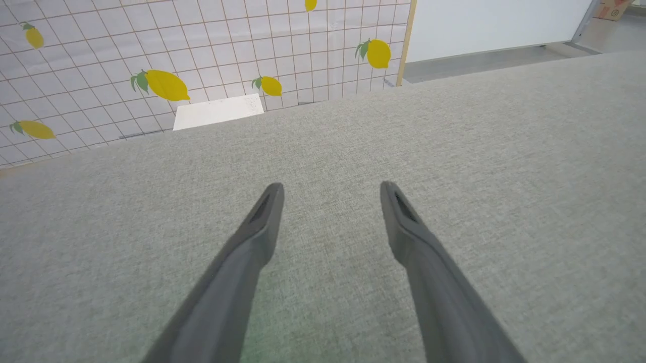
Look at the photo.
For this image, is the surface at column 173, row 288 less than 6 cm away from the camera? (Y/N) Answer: N
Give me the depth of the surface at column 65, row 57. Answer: 48.7 cm
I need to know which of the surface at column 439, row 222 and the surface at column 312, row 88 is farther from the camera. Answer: the surface at column 312, row 88
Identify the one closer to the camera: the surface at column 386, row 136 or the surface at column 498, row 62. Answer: the surface at column 386, row 136
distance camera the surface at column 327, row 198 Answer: 15.1 cm
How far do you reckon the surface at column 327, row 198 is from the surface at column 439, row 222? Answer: 6.4 cm
